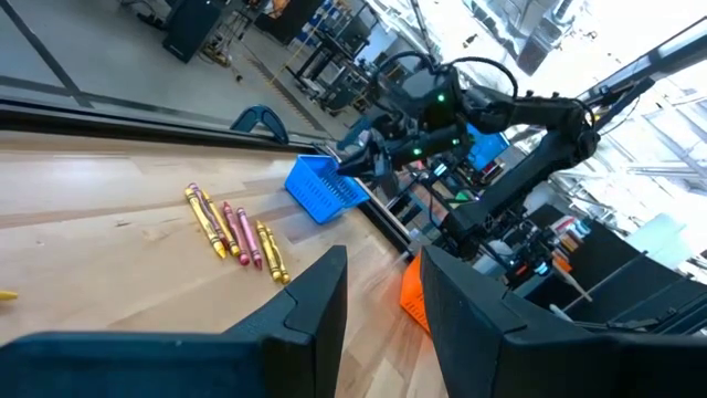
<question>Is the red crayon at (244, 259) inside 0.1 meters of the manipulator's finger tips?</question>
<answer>no</answer>
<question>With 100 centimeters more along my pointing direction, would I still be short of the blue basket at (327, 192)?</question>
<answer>no</answer>
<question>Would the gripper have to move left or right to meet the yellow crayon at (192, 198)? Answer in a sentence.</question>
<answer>With respect to the fingers, the yellow crayon at (192, 198) is located on the left.</answer>
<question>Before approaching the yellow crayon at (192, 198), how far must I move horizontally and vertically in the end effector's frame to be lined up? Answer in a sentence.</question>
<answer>Aligning the claw with the yellow crayon at (192, 198) in the tool frame takes 18.3 centimeters left and 6.9 centimeters down.</answer>
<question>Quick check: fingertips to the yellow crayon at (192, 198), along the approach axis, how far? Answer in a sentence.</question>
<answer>To be level with the yellow crayon at (192, 198), the gripper must still advance 25.7 centimeters.</answer>
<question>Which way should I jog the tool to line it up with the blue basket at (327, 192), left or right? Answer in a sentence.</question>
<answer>Relative to my fingers, the blue basket at (327, 192) is on my left.</answer>
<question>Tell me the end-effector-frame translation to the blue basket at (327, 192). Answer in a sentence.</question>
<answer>The TCP reaches the blue basket at (327, 192) after a tool-frame translation of 5.5 centimeters left, 11.9 centimeters down and 42.4 centimeters forward.</answer>
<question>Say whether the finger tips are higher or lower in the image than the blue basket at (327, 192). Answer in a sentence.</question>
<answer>The finger tips are lower in the image.</answer>
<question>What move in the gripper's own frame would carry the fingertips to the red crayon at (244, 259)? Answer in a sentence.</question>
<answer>The fingertips will meet the red crayon at (244, 259) after a gripper-frame move of 12.6 centimeters left, 12.5 centimeters down and 22.9 centimeters forward.</answer>
